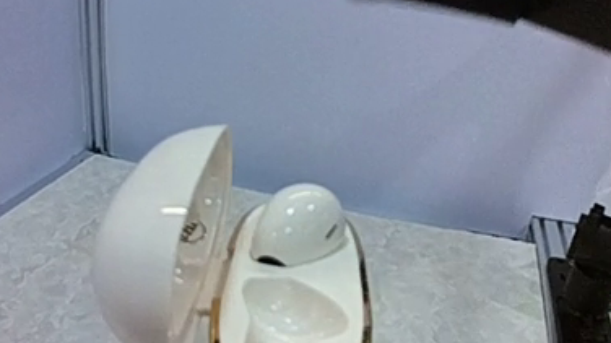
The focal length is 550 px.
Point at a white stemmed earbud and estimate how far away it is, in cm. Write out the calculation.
Pixel: (301, 230)
Opposite edges: (257, 225), (345, 225)
Span in the image = 345 - 257 = 88 px
Actual span ≈ 1.4 cm
Depth = focal length * actual span / span in the image = 550 * 1.4 / 88 = 8.8 cm
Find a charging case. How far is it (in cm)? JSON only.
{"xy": [290, 327], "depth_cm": 7.1}
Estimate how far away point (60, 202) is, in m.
0.735
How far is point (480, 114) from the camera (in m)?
0.738
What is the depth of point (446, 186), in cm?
78.4
